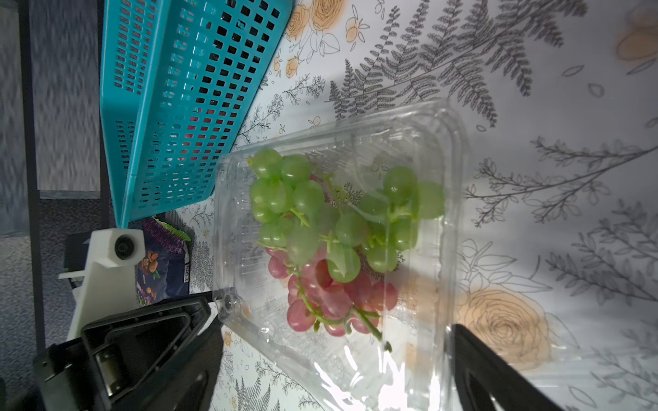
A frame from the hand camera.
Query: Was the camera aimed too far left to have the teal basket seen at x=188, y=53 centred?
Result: No
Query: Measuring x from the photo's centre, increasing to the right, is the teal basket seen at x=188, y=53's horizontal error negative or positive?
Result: Negative
